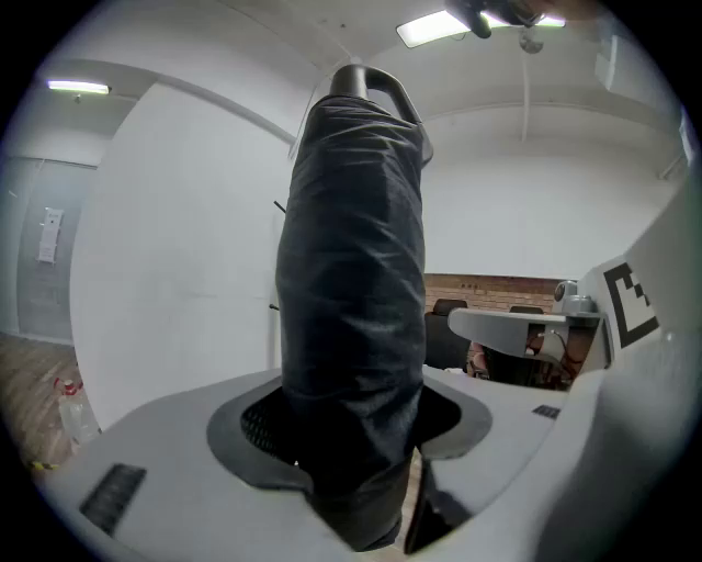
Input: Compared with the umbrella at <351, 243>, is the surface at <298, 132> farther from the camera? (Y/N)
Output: Y
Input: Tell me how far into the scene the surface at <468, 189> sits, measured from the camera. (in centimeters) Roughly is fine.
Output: 167cm
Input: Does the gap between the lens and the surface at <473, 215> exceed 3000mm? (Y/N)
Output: N
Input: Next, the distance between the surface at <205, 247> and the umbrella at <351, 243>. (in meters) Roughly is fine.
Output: 1.02m
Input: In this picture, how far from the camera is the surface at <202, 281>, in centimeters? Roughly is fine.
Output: 70cm
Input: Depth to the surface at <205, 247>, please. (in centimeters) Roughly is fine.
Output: 70cm
